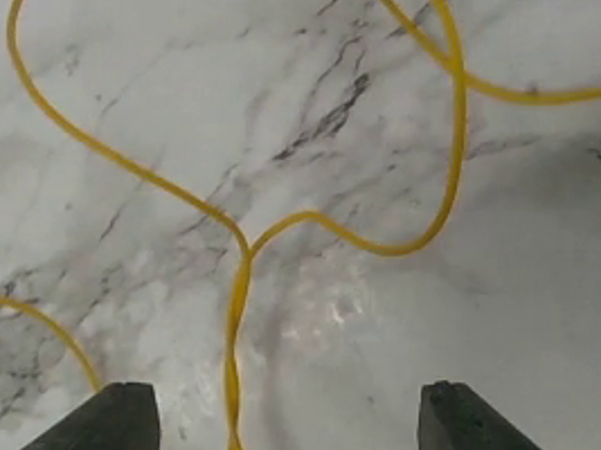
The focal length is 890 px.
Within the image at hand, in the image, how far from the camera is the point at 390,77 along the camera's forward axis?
0.205 meters

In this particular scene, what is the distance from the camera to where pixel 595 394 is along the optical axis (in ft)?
0.640

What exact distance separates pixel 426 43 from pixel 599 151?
45 millimetres

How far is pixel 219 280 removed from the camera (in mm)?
227

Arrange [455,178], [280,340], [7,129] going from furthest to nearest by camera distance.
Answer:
[7,129] → [280,340] → [455,178]

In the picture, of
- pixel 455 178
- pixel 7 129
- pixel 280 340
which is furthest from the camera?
pixel 7 129

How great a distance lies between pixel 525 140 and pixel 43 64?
128mm

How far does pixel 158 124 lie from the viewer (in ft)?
0.750

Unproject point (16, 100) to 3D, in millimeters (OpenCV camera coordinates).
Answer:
(-77, -34, 245)

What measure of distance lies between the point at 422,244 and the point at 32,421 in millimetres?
129

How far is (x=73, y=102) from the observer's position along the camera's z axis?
0.238 m

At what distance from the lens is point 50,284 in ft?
0.813

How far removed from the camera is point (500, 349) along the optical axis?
0.662 ft

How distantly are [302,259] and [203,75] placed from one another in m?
0.052

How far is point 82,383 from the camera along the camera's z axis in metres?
0.248

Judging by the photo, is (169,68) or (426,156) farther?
(169,68)

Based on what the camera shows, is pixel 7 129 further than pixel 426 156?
Yes

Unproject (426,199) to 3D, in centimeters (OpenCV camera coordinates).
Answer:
(2.9, -0.6, 20.5)

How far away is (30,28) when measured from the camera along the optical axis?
0.787 feet

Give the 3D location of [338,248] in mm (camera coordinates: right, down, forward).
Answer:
(9, 6, 214)

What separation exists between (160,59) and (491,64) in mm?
83

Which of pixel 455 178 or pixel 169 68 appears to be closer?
pixel 455 178
